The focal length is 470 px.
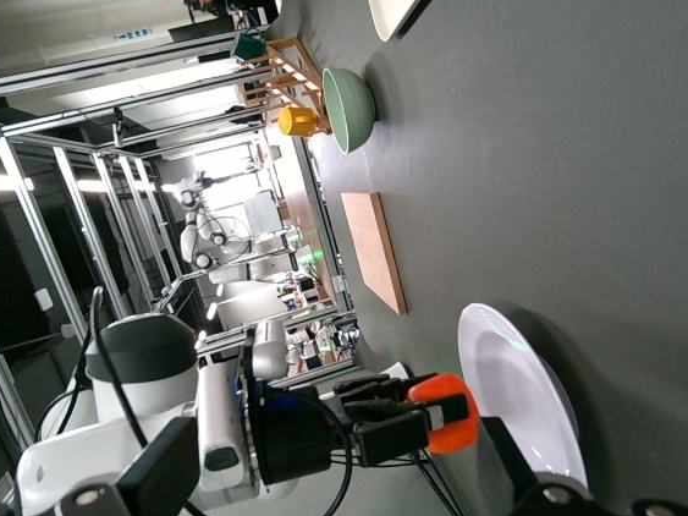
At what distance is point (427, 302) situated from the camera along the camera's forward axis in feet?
2.455

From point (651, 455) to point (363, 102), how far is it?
1.862 feet

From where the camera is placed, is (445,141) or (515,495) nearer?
(515,495)

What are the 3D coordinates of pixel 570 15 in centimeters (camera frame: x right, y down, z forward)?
(13.4, -14.4, 27.6)

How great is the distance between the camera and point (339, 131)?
2.603 ft

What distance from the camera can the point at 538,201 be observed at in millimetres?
363

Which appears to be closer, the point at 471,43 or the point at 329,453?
the point at 329,453

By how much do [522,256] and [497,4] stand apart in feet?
0.663

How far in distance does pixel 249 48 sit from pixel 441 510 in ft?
3.836

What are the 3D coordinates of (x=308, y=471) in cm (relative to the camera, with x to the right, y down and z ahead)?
(-2.5, 15.1, 33.1)

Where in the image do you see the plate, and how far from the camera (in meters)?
(522, 400), 0.480 meters

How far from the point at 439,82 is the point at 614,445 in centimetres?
36.3

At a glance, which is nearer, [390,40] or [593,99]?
[593,99]

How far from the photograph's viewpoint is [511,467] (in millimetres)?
114

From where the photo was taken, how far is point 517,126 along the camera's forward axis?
1.191 feet

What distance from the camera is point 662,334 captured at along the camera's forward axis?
0.272 metres

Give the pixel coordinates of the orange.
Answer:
[456, 437]

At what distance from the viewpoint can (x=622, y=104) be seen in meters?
0.256

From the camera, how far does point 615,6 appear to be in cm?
24.3
